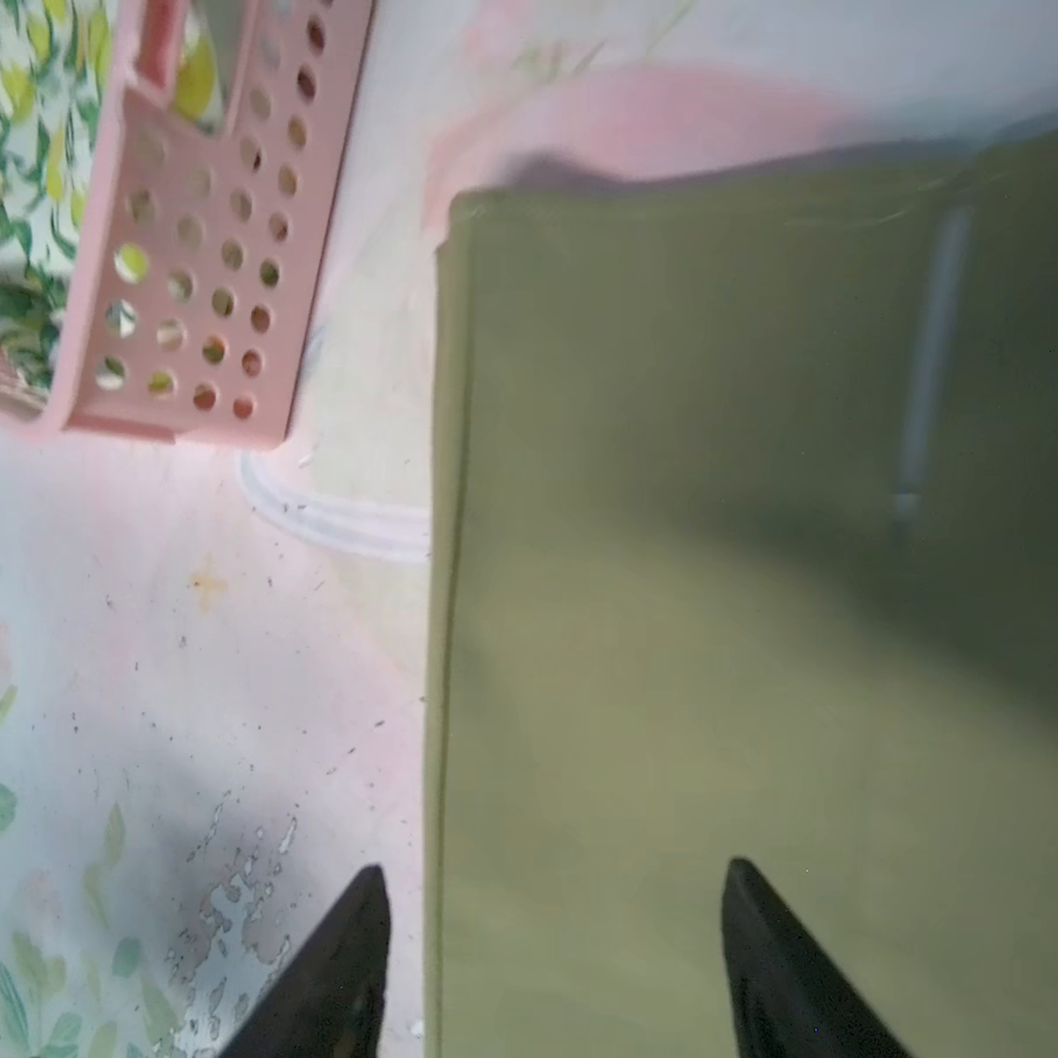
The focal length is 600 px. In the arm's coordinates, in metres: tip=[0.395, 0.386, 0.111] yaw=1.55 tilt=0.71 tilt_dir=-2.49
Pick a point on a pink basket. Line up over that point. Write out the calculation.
Pink basket: pixel (177, 346)
Where the gripper would land: (680, 764)
Gap right in the image ≈ -0.145 m
Gap up in the image ≈ 0.119 m
Image right, in the arm's axes = (cos(yaw), sin(yaw)) = (cos(1.55), sin(1.55)) = (0.021, 1.000)
Image up, in the arm's axes = (-sin(yaw), cos(yaw)) = (-1.000, 0.021)
Move = gap right × image right + gap up × image up = -0.145 × (0.021, 1.000) + 0.119 × (-1.000, 0.021) = (-0.122, -0.143) m
Target = tip + move = (0.395, 0.386) + (-0.122, -0.143) = (0.273, 0.243) m
Distance to move = √((-0.122)² + (-0.143)²) = 0.188 m
Lined up already (within 0.02 m)? 0.188 ≥ 0.02, so no
